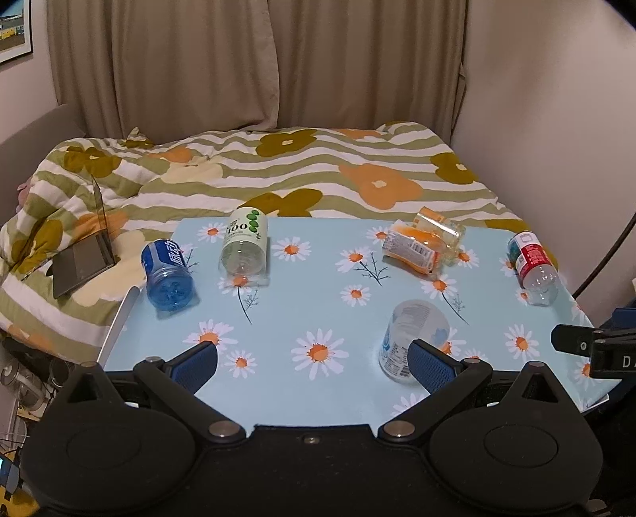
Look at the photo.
If a person has spotted the white-and-blue-label cup at [415, 319], is looking leftward in the picture the right advice for finding the open laptop at [86, 255]?
A. no
B. yes
B
If you swept your gaze across the photo from one side edge to the other, which edge, left or right, should you start from to reach the white-and-blue-label cup at [415, 319] as early as possible?
A. left
B. right
B
Were the wrist camera rolled upside down about its lens axis, would the green-dot cup at [245, 247] show up to the left or right of the red-label cup at [535, 263]?
A. right
B. left
A
If this photo were rotated 90 degrees clockwise, would the red-label cup at [535, 263] end up below or above the green-dot cup at [245, 247]?
A. below
B. above
A
Judging sizes from this photo as if everything were the same distance away, would you overestimate or underestimate the size of the blue cup at [167, 275] relative to the open laptop at [86, 255]?
A. overestimate
B. underestimate
A
